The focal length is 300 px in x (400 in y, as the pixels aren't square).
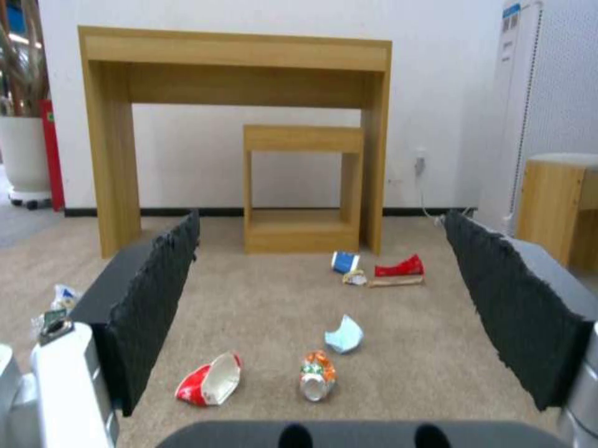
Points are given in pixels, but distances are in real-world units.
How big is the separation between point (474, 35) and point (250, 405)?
2.181 meters

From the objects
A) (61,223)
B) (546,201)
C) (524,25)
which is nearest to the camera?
(546,201)

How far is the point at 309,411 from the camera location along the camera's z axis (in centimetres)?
67.7

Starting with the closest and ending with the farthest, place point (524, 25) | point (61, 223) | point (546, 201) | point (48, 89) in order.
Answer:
1. point (546, 201)
2. point (524, 25)
3. point (61, 223)
4. point (48, 89)

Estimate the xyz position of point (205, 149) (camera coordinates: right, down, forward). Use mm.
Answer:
(-609, -371, 1927)

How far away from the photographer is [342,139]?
1407 mm

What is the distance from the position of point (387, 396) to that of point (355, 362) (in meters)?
0.120

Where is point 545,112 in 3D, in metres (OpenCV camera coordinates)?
(1.251, -0.426, 1.464)

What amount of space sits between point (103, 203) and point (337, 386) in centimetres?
122.9

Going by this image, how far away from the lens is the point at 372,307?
3.500 ft

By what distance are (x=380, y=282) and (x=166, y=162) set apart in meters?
1.475

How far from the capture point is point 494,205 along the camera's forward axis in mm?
1677

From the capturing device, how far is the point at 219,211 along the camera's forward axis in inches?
78.15

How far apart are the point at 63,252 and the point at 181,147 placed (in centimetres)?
78.6

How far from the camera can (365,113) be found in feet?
5.290

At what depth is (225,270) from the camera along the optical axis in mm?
1300

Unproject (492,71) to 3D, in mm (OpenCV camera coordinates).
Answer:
(1319, -780, 1974)

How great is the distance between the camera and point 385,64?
1.330 m

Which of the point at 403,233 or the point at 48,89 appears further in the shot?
the point at 48,89

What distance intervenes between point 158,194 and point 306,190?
982 millimetres

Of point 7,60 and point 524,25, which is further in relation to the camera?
point 7,60

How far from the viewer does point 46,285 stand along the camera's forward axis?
1.139 metres

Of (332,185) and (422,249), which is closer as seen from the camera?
(422,249)
